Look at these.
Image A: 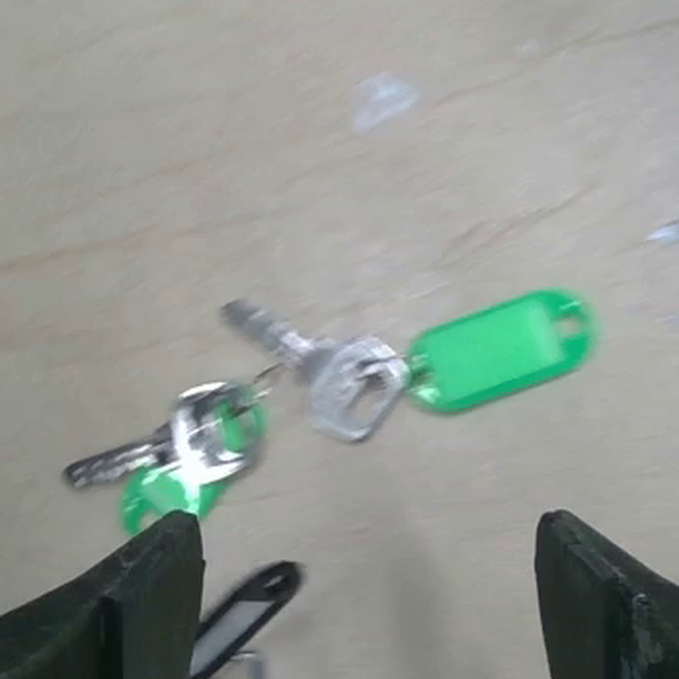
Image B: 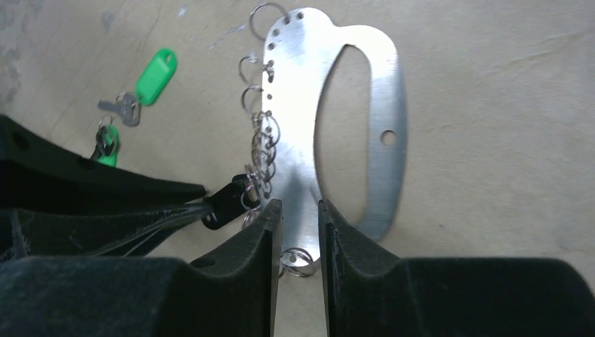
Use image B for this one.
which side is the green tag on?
left
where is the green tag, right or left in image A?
right
